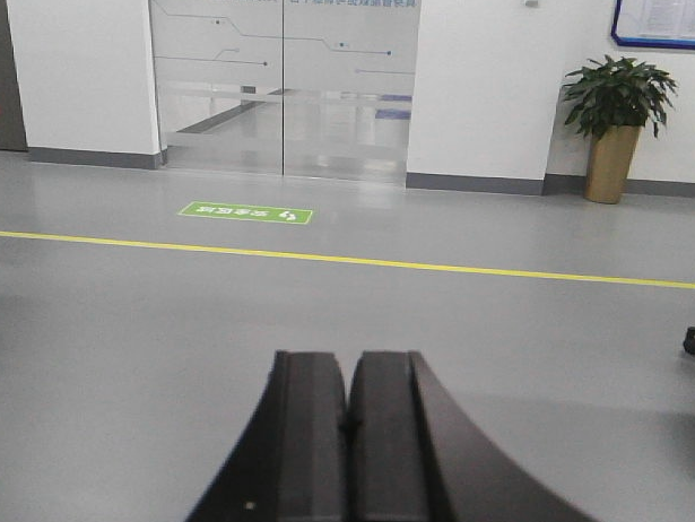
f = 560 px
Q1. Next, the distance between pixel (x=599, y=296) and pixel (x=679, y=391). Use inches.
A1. about 26.9 in

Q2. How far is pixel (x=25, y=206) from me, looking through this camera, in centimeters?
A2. about 324.2 cm

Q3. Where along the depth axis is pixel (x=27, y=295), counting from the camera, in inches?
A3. about 86.7 in

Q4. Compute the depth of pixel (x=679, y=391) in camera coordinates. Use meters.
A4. about 1.795 m

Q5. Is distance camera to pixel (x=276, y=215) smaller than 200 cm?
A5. no

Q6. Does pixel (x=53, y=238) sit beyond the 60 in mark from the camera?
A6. yes

